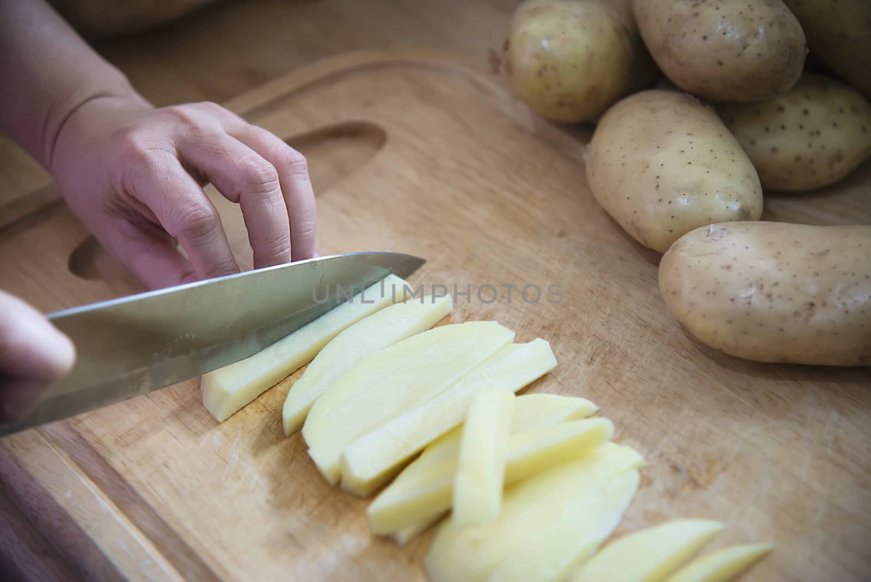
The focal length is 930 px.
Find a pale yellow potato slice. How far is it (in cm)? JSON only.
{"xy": [517, 468], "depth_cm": 32.6}
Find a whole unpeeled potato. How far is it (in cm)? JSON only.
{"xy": [670, 168], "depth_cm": 39.8}
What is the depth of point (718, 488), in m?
0.34
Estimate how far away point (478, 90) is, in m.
0.52
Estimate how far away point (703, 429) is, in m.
0.36
